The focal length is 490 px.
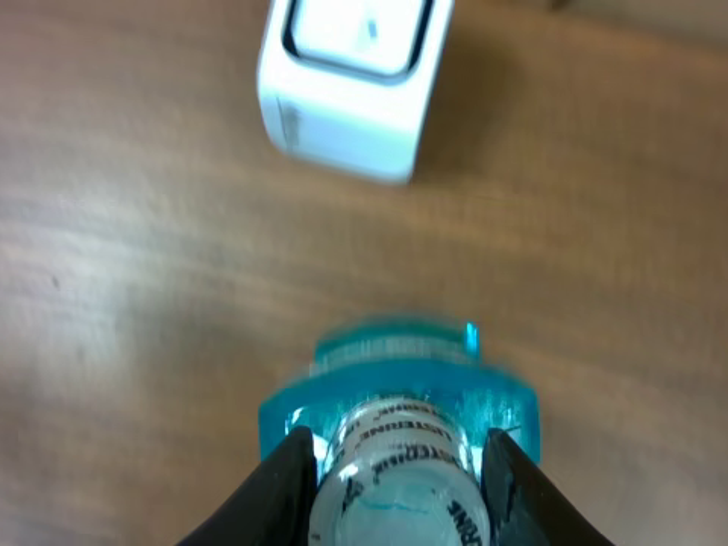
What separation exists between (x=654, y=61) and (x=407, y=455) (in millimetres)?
350

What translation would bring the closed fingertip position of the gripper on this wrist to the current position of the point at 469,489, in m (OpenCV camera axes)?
(0.011, 0.002, -0.013)

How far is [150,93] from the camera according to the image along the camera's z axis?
12.85 inches

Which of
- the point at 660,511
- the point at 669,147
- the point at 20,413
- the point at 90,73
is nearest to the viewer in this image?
the point at 660,511

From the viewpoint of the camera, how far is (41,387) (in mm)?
284

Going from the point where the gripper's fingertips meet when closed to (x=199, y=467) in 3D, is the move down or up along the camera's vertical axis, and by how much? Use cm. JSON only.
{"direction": "down", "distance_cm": 7.0}

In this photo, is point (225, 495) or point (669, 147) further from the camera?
point (669, 147)

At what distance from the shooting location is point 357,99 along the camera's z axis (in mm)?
249

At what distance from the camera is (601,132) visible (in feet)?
1.006

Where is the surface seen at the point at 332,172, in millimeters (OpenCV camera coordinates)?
(-18, -62, 307)

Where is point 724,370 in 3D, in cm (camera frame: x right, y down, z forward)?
(20.9, 5.7, 26.7)

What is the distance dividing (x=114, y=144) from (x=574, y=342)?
0.305m

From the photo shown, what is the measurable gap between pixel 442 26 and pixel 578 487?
25.2 cm

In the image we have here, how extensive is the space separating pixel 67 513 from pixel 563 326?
28.6 centimetres

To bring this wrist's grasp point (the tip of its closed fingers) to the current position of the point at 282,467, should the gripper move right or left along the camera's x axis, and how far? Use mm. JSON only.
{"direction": "left", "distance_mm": 19}

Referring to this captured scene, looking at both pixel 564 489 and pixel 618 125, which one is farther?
pixel 618 125

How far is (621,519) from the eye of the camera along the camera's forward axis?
0.252m

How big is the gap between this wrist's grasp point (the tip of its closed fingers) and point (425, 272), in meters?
0.200

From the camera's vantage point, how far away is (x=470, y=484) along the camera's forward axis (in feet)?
0.267

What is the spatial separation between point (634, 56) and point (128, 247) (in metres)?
0.350

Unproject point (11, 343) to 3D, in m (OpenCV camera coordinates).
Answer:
(-0.198, 0.040, 0.291)

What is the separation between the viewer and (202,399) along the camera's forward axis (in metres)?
0.278

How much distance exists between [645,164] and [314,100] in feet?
0.692

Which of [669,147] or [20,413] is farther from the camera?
[669,147]

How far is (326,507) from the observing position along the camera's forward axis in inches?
3.24

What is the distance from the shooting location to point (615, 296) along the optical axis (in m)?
0.281

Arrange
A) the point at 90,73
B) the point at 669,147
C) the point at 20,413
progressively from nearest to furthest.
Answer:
the point at 20,413, the point at 669,147, the point at 90,73
